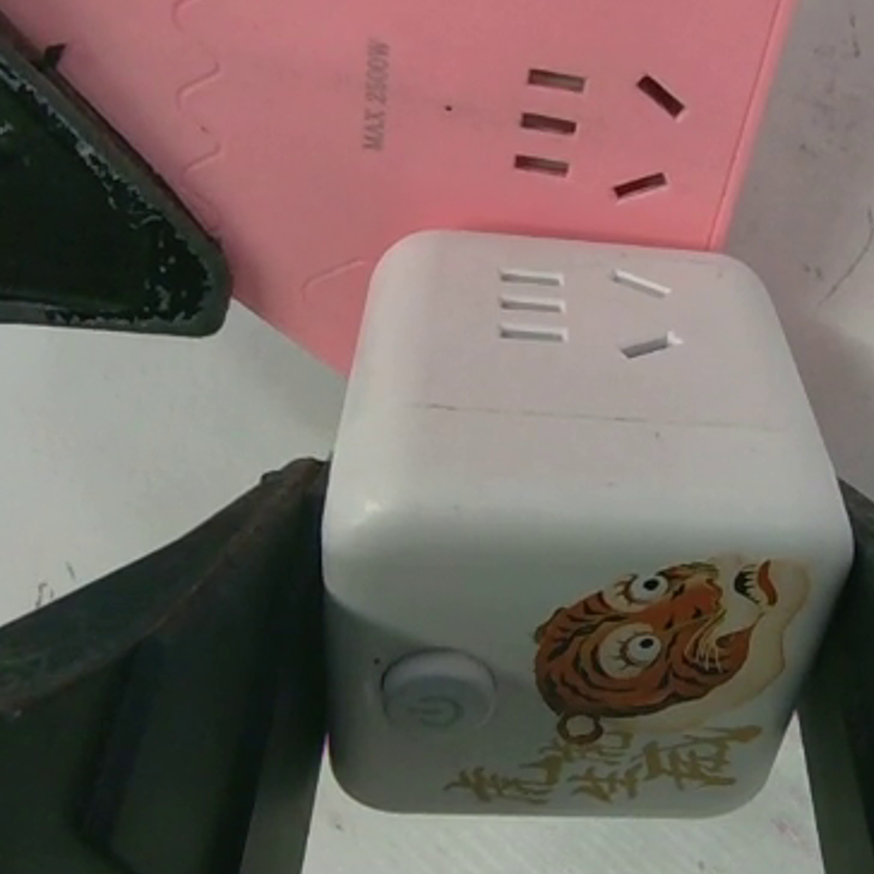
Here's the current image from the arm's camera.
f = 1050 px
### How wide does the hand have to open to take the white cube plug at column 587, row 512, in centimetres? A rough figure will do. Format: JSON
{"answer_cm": 5}

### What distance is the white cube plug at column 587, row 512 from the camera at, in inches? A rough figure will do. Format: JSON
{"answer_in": 4}

